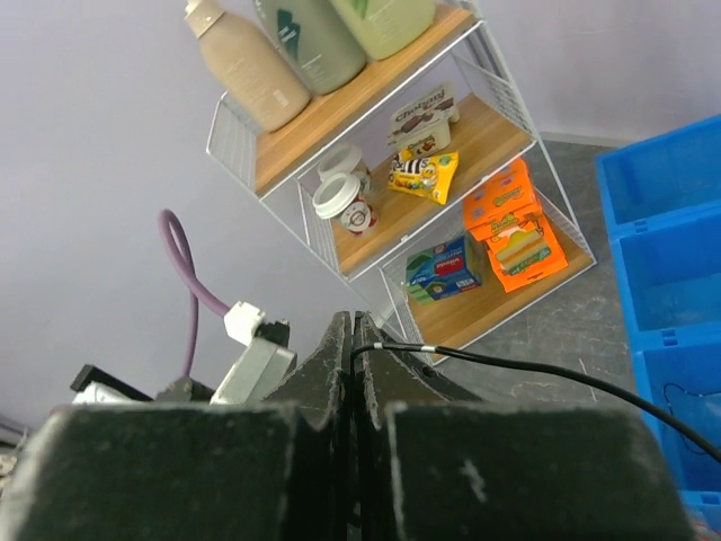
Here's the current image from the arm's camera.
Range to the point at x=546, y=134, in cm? 89.0 cm
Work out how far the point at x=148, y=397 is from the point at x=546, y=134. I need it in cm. 84.9 cm
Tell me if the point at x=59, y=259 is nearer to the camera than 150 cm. yes
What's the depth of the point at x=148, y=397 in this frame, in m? 0.518 m
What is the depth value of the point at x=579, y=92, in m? 0.767 m
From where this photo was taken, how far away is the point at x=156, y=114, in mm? 613 mm
